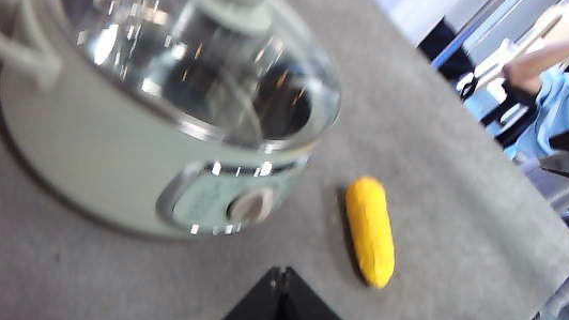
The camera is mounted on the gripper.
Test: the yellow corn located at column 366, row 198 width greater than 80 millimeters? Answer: No
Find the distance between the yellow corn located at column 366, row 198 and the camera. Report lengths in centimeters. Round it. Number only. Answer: 53
